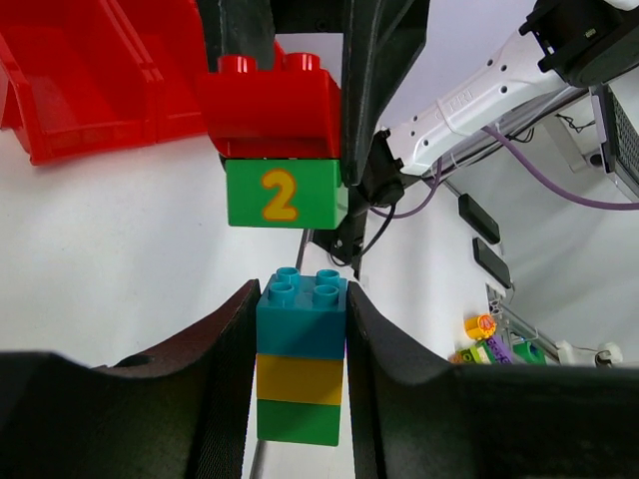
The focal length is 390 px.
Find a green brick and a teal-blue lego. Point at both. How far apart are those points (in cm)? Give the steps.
Green brick: pixel (318, 204), depth ≈ 10.7 cm
Teal-blue lego: pixel (301, 308), depth ≈ 13.1 cm
Gap in the image plane ≈ 3.3 cm
Depth gap = 13.1 - 10.7 = 2.4 cm
Total distance = √(gap in the image plane² + depth gap²) = √(3.3² + 2.4²) = 4.1 cm
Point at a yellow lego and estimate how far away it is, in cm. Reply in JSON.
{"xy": [292, 379], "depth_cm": 14.1}
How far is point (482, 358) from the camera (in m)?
0.71
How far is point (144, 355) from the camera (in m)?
0.08
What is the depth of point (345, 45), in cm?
10.4
